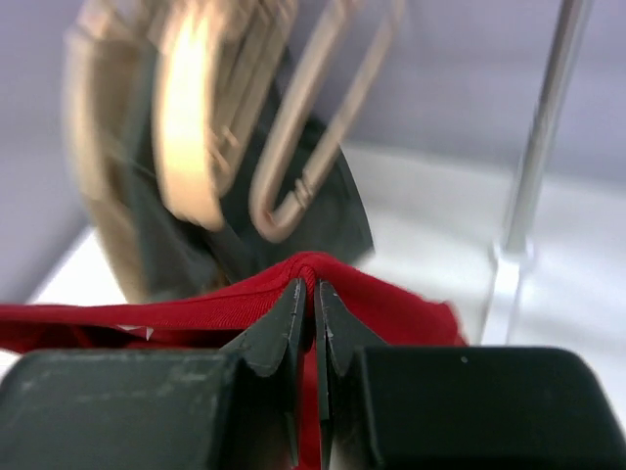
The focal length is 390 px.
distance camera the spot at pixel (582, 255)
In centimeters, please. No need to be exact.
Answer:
56
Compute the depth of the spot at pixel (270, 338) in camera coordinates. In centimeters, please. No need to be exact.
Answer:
9
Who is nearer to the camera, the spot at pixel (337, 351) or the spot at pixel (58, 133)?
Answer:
spot at pixel (337, 351)
